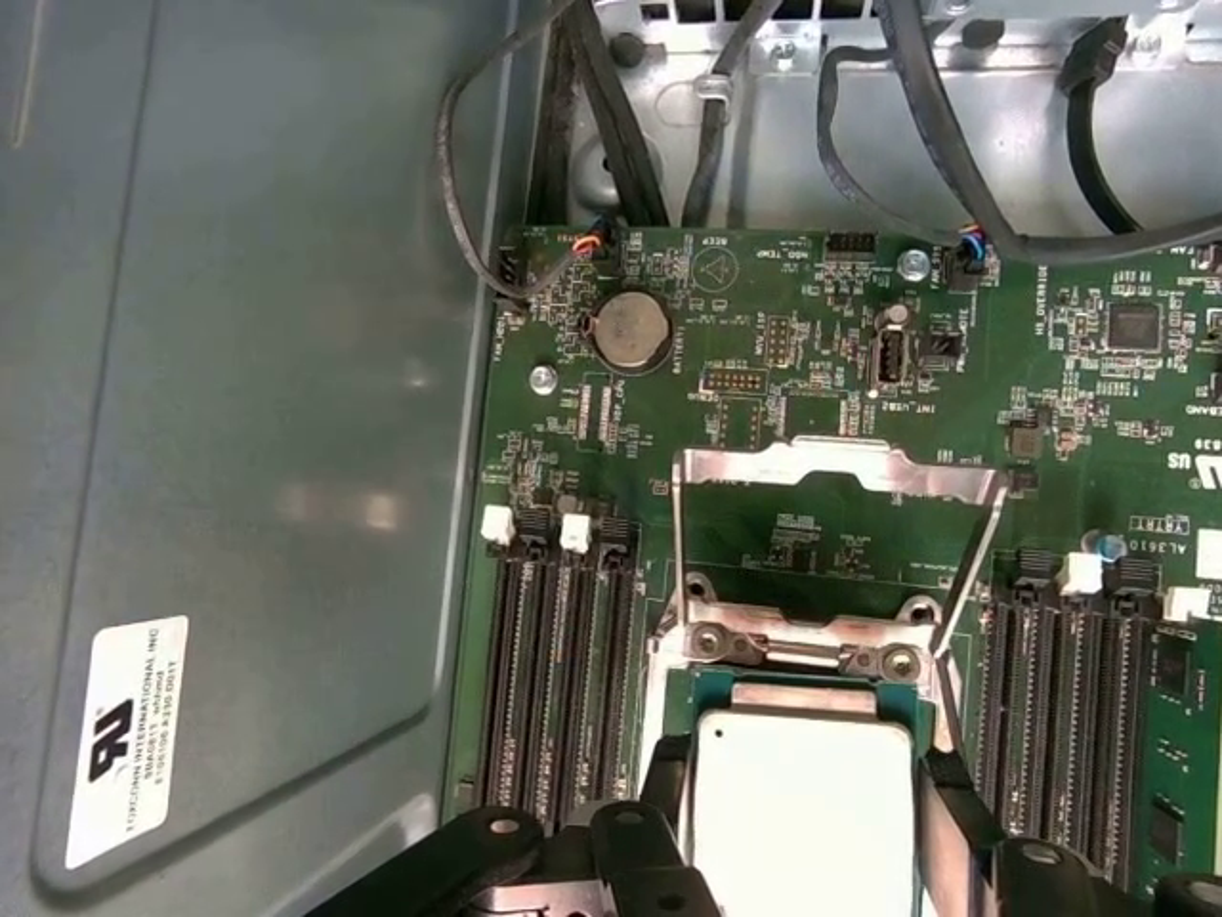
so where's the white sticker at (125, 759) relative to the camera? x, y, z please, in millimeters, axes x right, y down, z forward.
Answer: -66, 39, 102
